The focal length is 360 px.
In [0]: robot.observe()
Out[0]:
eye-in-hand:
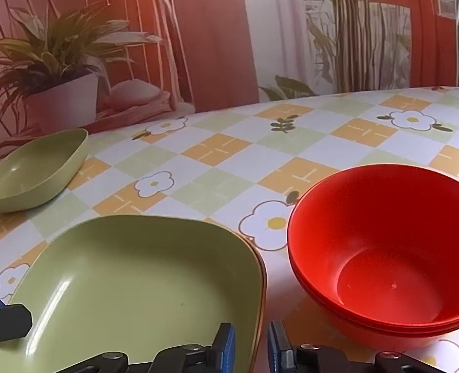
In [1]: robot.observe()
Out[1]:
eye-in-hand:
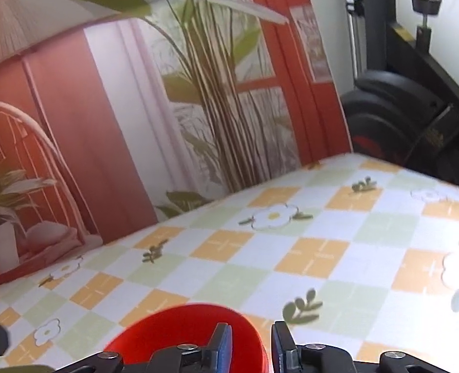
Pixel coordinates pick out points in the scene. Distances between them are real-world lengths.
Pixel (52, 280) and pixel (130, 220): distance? About 21.5 centimetres.
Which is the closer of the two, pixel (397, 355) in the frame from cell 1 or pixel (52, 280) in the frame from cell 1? Pixel (397, 355) in the frame from cell 1.
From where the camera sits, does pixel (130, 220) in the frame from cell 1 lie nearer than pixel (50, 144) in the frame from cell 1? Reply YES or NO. NO.
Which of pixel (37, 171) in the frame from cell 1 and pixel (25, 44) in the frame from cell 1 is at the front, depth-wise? Pixel (25, 44) in the frame from cell 1.
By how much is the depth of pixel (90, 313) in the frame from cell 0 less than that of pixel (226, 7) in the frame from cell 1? 39.2 centimetres.
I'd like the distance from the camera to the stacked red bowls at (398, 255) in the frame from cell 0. About 21.4 centimetres.
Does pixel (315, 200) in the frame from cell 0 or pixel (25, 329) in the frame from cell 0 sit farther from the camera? Pixel (315, 200) in the frame from cell 0.
